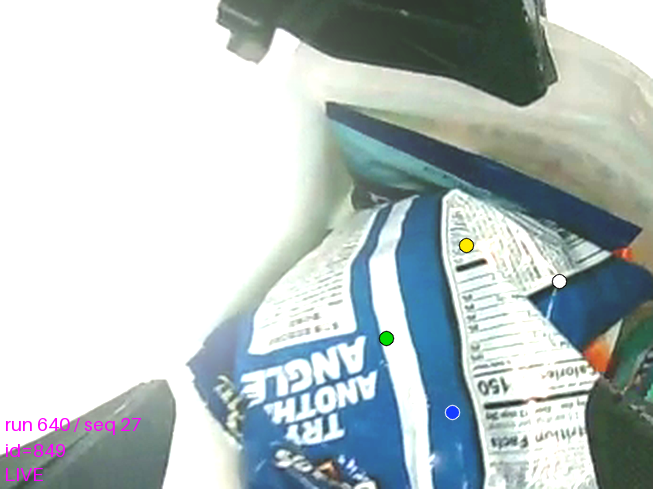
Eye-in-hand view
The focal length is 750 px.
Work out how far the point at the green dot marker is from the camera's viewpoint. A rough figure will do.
Roughly 26 centimeters
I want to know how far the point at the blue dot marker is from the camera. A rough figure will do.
Roughly 25 centimeters
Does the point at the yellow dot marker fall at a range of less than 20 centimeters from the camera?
No
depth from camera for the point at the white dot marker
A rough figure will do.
Roughly 27 centimeters
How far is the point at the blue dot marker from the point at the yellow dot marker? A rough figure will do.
Roughly 6 centimeters
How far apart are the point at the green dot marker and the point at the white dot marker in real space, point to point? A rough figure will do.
Roughly 7 centimeters
